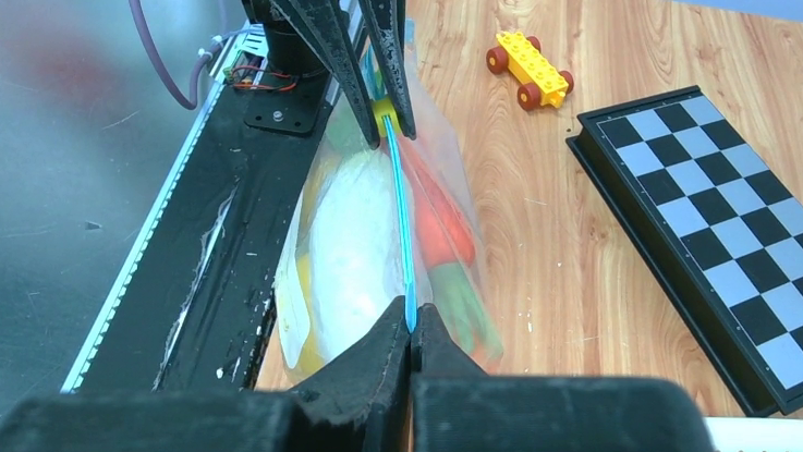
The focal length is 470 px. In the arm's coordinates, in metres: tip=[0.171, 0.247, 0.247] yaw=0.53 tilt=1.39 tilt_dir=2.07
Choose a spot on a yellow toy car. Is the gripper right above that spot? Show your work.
Yellow toy car: pixel (530, 69)
Where the gripper would land: (386, 429)
Gap right in the picture ≈ 0.138 m
Gap up in the picture ≈ 0.372 m
Picture right, in the arm's axes = (cos(yaw), sin(yaw)) = (cos(0.53), sin(0.53)) = (0.863, 0.506)
Picture up, in the arm's axes = (-sin(yaw), cos(yaw)) = (-0.506, 0.863)
Move = gap right × picture right + gap up × picture up = 0.138 × (0.863, 0.506) + 0.372 × (-0.506, 0.863) = (-0.069, 0.391) m
Goal = tip + move = (0.171, 0.247) + (-0.069, 0.391) = (0.102, 0.638) m
Distance to move = √((-0.069)² + 0.391²) = 0.397 m
Lined up (within 0.02 m)? 0.397 ≥ 0.02, so no
